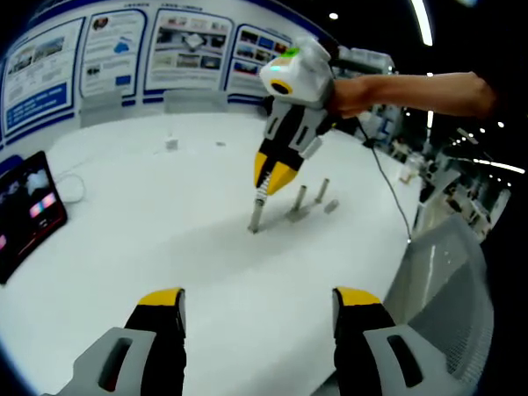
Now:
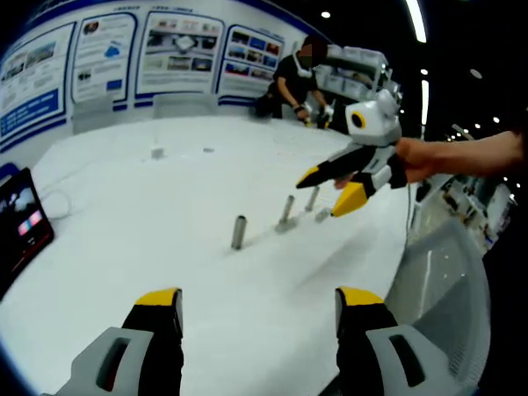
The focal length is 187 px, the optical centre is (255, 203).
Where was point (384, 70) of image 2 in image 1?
[390, 72]
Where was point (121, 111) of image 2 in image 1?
[130, 106]
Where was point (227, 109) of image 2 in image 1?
[237, 107]
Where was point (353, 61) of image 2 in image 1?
[360, 63]
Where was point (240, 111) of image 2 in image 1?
[249, 110]
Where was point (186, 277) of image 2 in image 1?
[201, 259]
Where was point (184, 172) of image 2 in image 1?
[197, 163]
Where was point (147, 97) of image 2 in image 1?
[156, 94]
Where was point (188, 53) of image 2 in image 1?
[197, 50]
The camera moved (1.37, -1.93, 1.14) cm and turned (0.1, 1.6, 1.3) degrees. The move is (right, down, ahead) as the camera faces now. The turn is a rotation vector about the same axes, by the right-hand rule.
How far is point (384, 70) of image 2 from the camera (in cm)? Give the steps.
In image 1: (390, 72)
Lens distortion: too large to triangulate
Depth: about 163.7 cm
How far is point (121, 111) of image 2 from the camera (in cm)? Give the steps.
In image 1: (130, 106)
Lens distortion: too large to triangulate
Depth: about 142.5 cm
